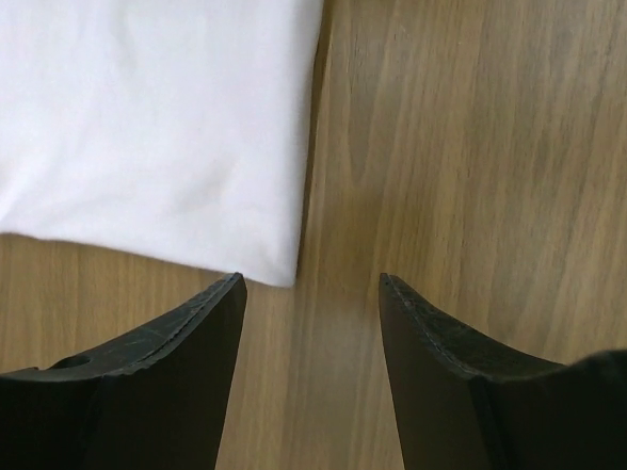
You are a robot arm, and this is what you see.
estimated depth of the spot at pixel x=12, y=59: 0.211 m
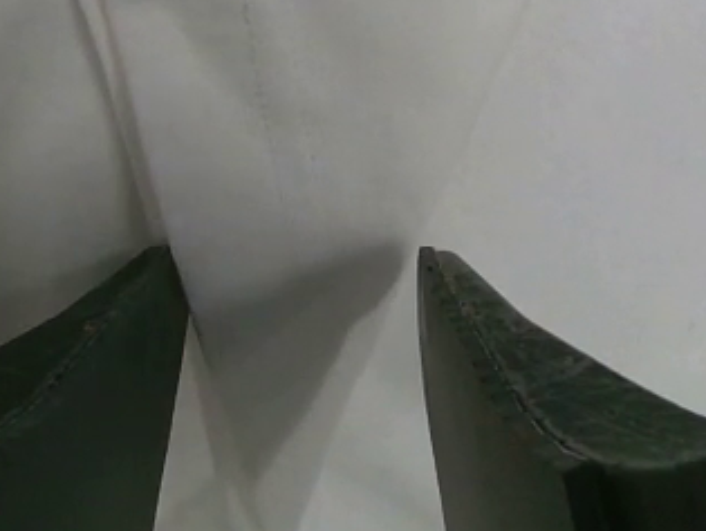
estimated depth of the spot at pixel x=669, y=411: 0.081 m
